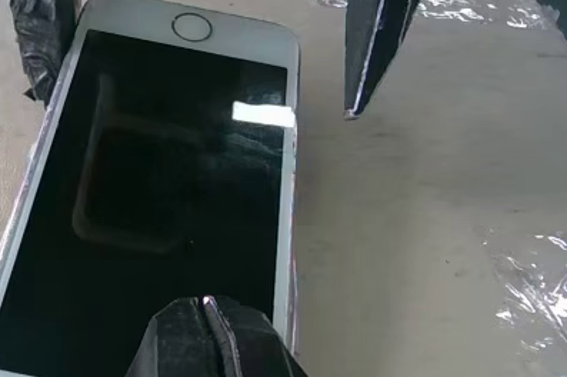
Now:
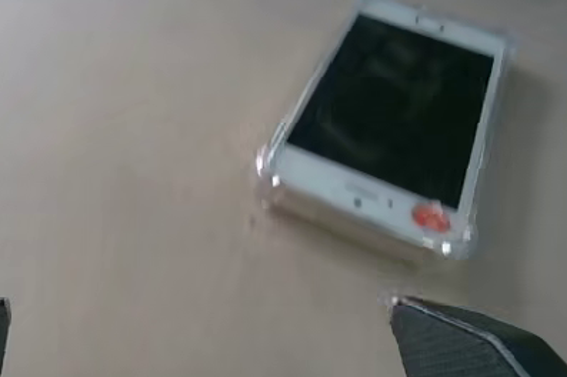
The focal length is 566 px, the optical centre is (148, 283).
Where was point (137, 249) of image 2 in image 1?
out of view
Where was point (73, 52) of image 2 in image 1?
out of view
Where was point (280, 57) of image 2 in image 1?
out of view
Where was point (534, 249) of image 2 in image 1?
out of view
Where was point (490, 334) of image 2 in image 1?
on the gripper
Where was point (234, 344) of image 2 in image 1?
out of view
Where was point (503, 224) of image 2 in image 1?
out of view
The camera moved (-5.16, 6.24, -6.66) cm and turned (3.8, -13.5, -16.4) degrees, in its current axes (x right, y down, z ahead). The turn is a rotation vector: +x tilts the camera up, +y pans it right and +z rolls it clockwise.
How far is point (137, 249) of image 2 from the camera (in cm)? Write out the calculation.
In image 1: out of view, so can't triangulate
Depth ≈ 14.8 cm
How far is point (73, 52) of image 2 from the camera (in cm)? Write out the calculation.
In image 1: out of view, so can't triangulate
Depth ≈ 19.7 cm
